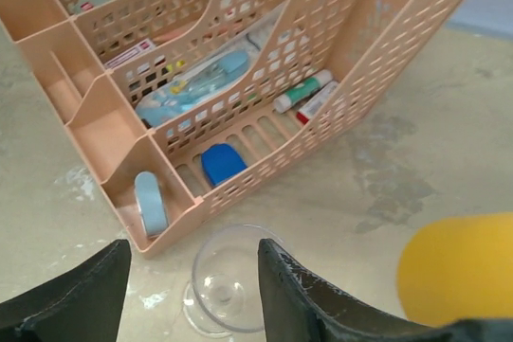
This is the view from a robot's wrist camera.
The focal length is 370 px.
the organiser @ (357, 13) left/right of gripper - right
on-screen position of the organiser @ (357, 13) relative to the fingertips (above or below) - above
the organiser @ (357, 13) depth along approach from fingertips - 305 mm
